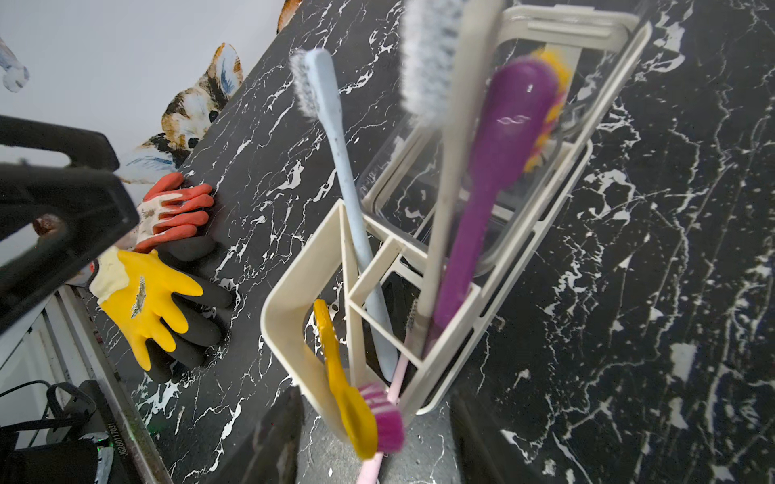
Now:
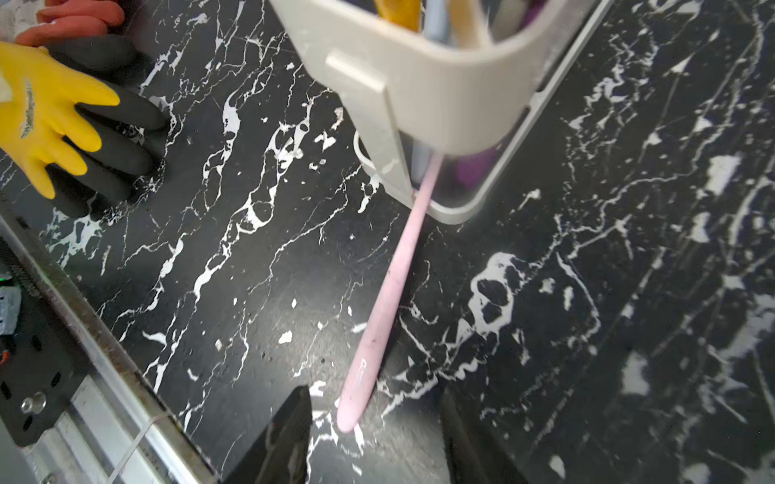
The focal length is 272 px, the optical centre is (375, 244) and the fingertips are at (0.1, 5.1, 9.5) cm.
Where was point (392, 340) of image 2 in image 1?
out of view
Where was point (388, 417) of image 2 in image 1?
out of view
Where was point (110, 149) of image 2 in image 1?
[193, 329]
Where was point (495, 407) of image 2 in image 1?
out of view
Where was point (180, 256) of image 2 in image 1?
[238, 419]
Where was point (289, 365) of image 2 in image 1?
out of view
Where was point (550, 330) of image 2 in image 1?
out of view
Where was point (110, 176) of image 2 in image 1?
[191, 349]
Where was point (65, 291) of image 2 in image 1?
[146, 447]
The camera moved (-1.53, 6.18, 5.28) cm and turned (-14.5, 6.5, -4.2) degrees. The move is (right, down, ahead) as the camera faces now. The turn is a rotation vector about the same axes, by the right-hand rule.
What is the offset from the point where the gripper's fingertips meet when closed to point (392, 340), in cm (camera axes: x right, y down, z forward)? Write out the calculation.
Match in image 1: out of view, so can't triangulate
Estimated depth ≈ 15.1 cm
Right of the camera ≈ 0.9 cm
Down from the camera ≈ 5.0 cm
Offset = (right, down, depth) − fingertips = (0.9, 5.0, 15.1) − (0.1, 5.1, 9.5) = (0.8, -0.1, 5.6) cm
Between the fingers? no
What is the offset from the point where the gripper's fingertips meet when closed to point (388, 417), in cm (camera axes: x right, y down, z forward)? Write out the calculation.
Match in image 1: out of view, so can't triangulate
Estimated depth ≈ 14.6 cm
Right of the camera ≈ 0.7 cm
Down from the camera ≈ 8.7 cm
Offset = (right, down, depth) − fingertips = (0.7, 8.7, 14.6) − (0.1, 5.1, 9.5) = (0.6, 3.6, 5.1) cm
Between the fingers? no
